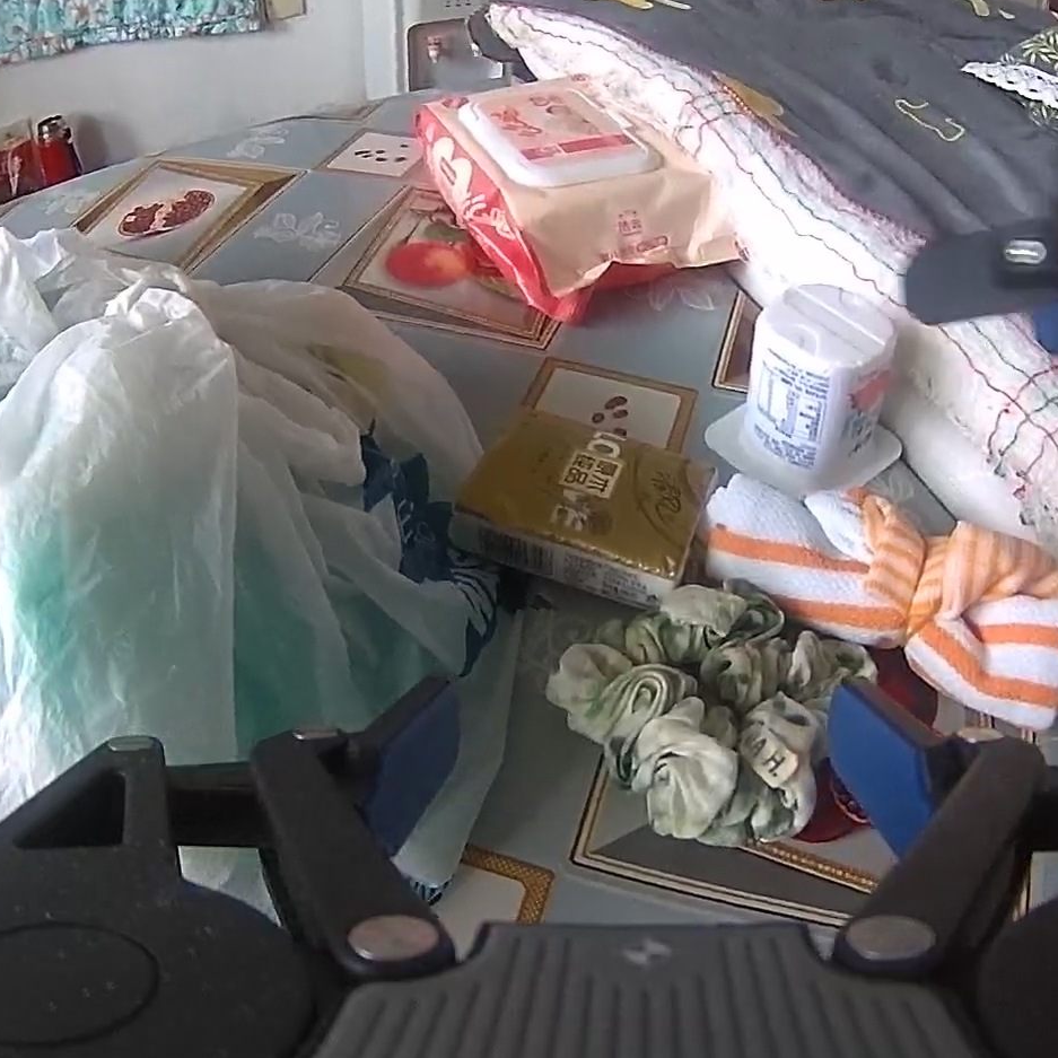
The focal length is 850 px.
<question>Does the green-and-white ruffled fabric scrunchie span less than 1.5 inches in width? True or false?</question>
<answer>False</answer>
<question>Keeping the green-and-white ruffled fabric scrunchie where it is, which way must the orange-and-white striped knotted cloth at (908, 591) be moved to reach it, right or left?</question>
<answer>left</answer>
